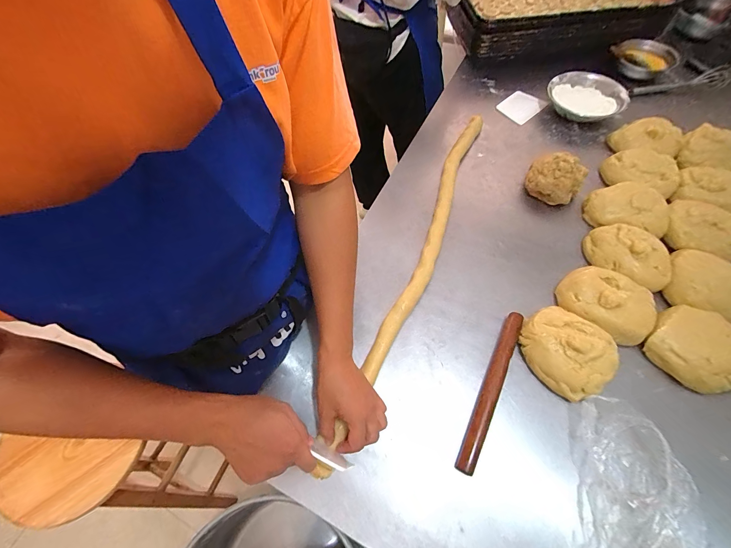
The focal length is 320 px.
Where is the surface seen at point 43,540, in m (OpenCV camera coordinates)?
(-1.134, 0.943, 1.116)

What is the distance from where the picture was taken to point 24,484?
57.5cm

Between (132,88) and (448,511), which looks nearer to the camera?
(132,88)

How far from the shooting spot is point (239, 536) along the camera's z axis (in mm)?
842

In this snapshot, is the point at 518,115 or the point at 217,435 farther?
the point at 518,115

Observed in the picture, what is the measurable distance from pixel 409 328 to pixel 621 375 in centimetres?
35.7

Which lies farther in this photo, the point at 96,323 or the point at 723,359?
the point at 723,359

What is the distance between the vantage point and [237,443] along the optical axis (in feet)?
1.205

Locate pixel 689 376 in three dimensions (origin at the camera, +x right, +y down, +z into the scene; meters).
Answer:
(0.517, 0.164, 0.506)

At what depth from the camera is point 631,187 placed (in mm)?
658

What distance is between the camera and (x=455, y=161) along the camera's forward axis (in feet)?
2.479

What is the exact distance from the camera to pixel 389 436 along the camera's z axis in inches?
20.03

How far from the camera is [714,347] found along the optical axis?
0.499 meters

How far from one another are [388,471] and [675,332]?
0.523 metres

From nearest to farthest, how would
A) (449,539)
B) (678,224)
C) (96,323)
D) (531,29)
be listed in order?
(96,323) → (449,539) → (678,224) → (531,29)

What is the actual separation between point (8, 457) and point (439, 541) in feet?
2.594

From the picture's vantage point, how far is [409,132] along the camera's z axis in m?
0.998

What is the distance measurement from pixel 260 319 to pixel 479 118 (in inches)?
29.07

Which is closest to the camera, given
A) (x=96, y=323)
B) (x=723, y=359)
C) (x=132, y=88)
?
(x=132, y=88)

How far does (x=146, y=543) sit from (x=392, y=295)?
4.071 ft

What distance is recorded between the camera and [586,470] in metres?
0.463

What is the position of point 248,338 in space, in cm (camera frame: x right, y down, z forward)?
(-15.6, 8.6, 42.4)

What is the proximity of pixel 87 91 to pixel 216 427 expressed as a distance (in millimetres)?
337
